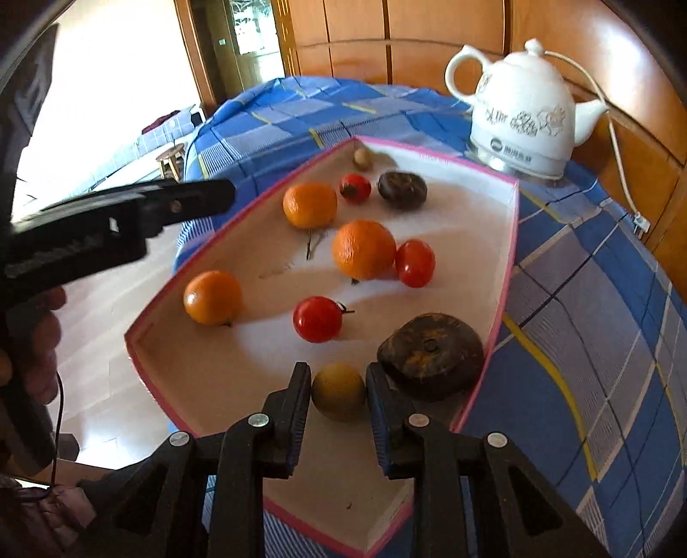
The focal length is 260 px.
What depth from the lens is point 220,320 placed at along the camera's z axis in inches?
5.94

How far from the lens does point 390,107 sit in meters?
0.419

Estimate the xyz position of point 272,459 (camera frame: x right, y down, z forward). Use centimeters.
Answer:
(-1.9, 4.6, 6.4)

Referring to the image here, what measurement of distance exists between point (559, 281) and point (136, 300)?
132.5cm

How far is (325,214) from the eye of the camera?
188 millimetres

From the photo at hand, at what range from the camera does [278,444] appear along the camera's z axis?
0.070m

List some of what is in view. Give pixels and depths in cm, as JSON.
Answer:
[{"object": "small tan round fruit", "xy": [338, 396], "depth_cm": 10.7}, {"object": "dark wrinkled fruit", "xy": [431, 356], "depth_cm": 10.8}]

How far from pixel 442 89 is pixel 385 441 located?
711 millimetres

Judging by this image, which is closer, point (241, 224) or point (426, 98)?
point (241, 224)

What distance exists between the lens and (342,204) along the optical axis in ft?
0.734

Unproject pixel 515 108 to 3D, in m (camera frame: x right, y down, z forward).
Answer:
(0.200, -0.216, 0.187)

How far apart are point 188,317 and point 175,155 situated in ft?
6.323

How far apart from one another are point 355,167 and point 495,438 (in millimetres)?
269

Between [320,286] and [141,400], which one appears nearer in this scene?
[320,286]

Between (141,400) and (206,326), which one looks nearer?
(206,326)

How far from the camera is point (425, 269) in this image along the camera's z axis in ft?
0.494

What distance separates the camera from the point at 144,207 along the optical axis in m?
0.062

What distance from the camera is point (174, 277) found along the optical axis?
15.5cm
